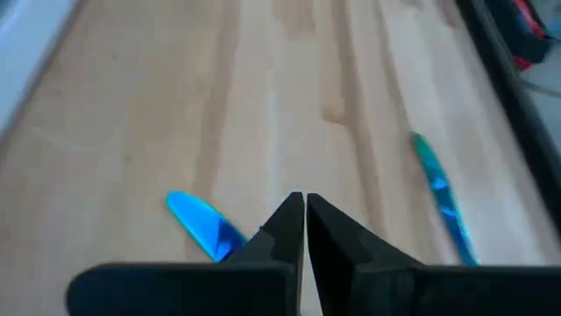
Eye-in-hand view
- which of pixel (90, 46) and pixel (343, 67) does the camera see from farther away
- Pixel (343, 67)
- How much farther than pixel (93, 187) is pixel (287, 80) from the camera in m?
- 0.079 m
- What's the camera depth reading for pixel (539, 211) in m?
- 0.256 m
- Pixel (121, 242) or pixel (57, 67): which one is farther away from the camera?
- Pixel (57, 67)
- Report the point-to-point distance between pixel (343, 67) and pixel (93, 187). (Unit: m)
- 0.214 m
